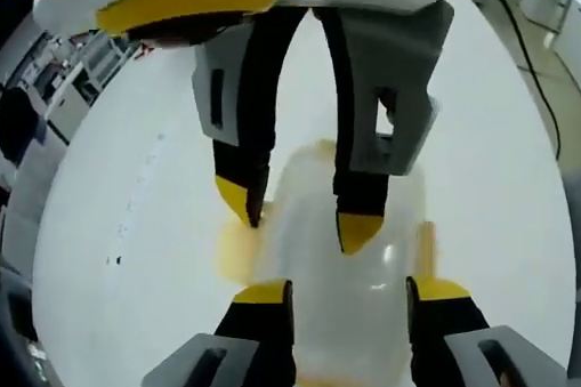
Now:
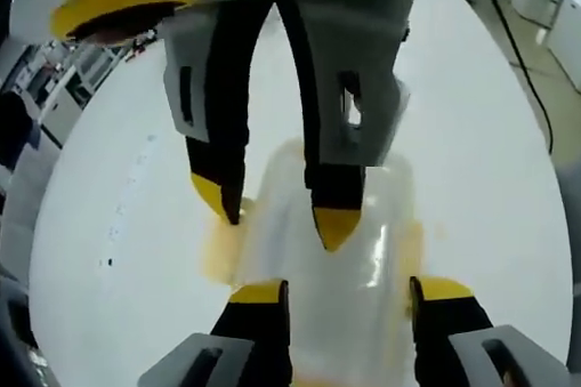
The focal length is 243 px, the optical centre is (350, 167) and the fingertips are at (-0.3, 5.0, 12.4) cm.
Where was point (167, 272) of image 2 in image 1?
[177, 271]
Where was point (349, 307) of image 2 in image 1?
[361, 308]
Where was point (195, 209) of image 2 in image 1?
[211, 210]
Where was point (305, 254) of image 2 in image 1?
[320, 255]
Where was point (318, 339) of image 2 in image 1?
[327, 339]
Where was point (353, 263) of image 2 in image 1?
[367, 265]
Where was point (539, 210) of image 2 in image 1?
[545, 216]
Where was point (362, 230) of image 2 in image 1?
[381, 234]
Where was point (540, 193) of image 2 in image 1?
[546, 200]
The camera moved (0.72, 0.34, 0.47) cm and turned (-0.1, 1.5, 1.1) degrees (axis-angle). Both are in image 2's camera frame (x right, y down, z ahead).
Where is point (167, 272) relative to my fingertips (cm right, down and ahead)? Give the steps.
Same point in image 1: (177, 271)
Lens distortion: too large to triangulate
Depth by eye ≈ 19.2 cm
Right of the camera ≈ -20.3 cm
Down from the camera ≈ 11.6 cm
Offset = (right, down, depth) - fingertips = (-20.3, 11.6, 19.2) - (-0.3, 5.0, 12.4) = (-20.0, 6.6, 6.8) cm
Would the fingertips close on that exact spot? no
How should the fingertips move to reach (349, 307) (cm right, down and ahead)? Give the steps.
Same point in image 1: (361, 308)
Lens distortion: too large to triangulate
Depth by eye ≈ 18.3 cm
Right of the camera ≈ -0.1 cm
Down from the camera ≈ 12.0 cm
Offset = (right, down, depth) - fingertips = (-0.1, 12.0, 18.3) - (-0.3, 5.0, 12.4) = (0.2, 7.0, 5.9) cm
Would the fingertips close on that exact spot? no
